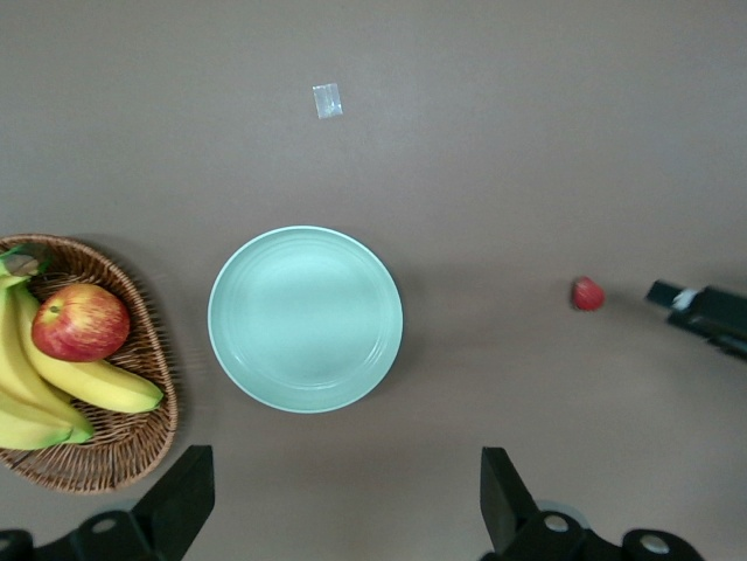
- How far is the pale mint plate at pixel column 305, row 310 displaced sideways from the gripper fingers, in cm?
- For the pale mint plate at pixel column 305, row 310: 6.6 centimetres to the left.
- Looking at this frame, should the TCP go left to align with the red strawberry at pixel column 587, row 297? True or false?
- false
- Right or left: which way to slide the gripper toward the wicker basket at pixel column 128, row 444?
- The wicker basket at pixel column 128, row 444? left.
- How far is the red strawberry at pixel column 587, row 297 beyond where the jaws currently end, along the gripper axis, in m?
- Around 0.311 metres to go.
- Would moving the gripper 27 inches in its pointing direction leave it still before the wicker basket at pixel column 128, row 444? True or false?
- false
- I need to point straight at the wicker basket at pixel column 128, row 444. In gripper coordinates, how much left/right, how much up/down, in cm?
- The sideways and vertical offset from the gripper's axis to the wicker basket at pixel column 128, row 444 is 26.3 centimetres to the left and 14.1 centimetres down.
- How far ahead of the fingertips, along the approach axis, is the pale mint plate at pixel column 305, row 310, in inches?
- The pale mint plate at pixel column 305, row 310: 12.5 inches.
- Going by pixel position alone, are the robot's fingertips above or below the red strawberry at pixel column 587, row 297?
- In the 2D image, the robot's fingertips are below the red strawberry at pixel column 587, row 297.
